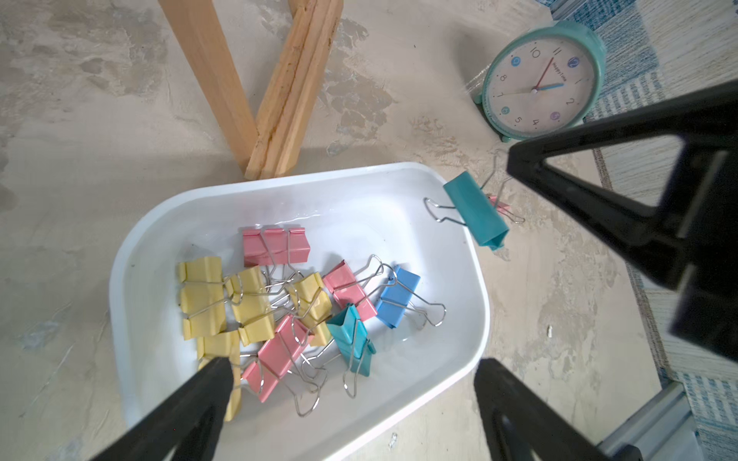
If the wooden easel were pushed farther away from the gripper in the camera view, which side of the gripper would it end up on, left or right?
Left.
As the wrist camera sees it, which direction, left or right, takes the gripper away from contact with the wooden easel?
Right.
Zoomed in at the top of this image and scrolling down, which of the wooden easel or the blue clip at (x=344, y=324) comes into view first?
The wooden easel.
